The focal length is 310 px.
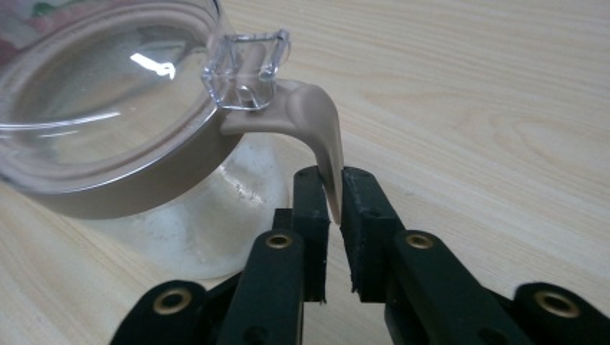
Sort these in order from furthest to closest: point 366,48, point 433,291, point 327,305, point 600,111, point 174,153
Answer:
point 366,48 > point 600,111 > point 327,305 > point 174,153 > point 433,291

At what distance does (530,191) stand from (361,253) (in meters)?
0.130

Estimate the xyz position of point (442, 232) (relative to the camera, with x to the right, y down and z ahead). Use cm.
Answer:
(6.8, 2.9, 15.2)

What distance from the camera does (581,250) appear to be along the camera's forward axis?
0.140 meters

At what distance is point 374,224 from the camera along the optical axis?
0.075 meters

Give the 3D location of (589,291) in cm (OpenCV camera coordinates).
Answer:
(12.1, 5.0, 13.2)

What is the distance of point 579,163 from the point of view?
0.533ft

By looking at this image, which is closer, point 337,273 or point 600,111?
point 337,273

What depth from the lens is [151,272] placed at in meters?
0.158

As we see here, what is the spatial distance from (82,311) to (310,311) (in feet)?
0.366

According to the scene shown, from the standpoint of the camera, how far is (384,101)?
0.656 feet

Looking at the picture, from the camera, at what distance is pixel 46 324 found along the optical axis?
150 mm

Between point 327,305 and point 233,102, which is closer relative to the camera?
point 233,102

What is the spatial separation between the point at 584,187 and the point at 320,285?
158 millimetres

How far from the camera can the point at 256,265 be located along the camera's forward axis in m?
0.063

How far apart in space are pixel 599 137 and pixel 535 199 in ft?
0.187

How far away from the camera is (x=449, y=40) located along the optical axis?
0.732 ft

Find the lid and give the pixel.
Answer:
[92, 92]
